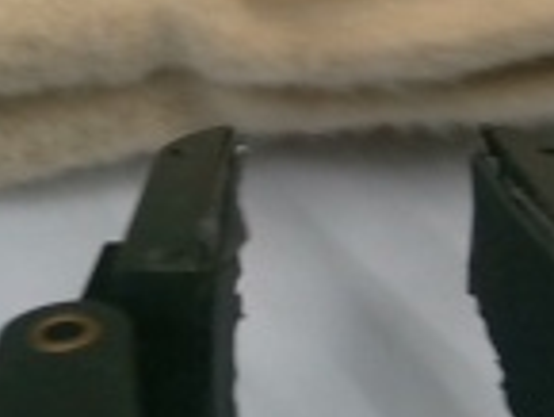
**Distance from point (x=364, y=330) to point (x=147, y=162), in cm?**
That's roughly 5.2 centimetres.

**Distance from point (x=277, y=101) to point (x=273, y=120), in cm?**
That's roughly 0.4 centimetres.

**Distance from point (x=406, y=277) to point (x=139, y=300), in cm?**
That's roughly 7.4 centimetres.

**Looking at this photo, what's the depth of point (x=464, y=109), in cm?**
14.2 centimetres, roughly.

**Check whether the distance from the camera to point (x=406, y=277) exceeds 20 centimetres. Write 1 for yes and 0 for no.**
0

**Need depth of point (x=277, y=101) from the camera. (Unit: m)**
Roughly 0.141 metres from the viewpoint.

